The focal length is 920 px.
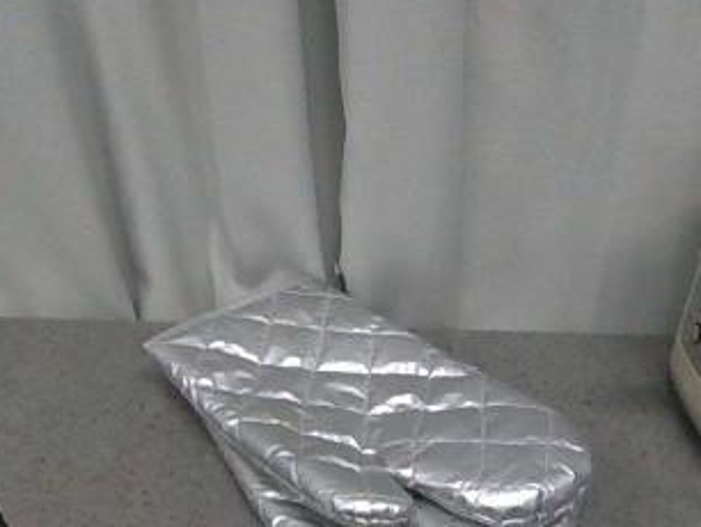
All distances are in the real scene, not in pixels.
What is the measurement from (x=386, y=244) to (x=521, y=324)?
13.6 cm

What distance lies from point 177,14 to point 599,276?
34.7 cm

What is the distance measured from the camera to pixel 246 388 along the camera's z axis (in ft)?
1.82

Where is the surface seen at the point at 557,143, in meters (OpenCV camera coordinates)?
(0.138, -0.079, 0.632)

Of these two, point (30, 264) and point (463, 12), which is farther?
point (30, 264)

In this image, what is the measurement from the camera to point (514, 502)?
46.5 cm

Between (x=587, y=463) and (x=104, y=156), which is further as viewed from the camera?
(x=104, y=156)

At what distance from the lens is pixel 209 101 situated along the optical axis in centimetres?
60.0

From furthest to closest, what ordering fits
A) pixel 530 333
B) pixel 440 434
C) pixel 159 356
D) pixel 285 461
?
pixel 530 333, pixel 159 356, pixel 440 434, pixel 285 461

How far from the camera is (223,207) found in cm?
63.5

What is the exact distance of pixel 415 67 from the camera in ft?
1.91

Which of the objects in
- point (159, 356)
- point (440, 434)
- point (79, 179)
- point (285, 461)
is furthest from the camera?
point (79, 179)

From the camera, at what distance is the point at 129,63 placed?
60.9 centimetres

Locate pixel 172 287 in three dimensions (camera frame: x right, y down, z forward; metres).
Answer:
(-0.133, 0.018, 0.681)

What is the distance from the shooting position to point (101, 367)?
0.63m

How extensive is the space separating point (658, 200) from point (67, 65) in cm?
40.5

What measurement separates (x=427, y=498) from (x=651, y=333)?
28.9 centimetres

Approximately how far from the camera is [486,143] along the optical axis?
63.1 centimetres

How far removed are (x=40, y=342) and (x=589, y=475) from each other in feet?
1.30

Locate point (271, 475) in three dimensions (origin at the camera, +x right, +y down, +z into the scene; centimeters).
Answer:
(-4.3, 11.5, 48.8)

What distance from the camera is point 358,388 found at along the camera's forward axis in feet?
1.86

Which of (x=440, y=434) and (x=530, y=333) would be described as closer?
(x=440, y=434)

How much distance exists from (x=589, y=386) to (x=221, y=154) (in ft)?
0.98
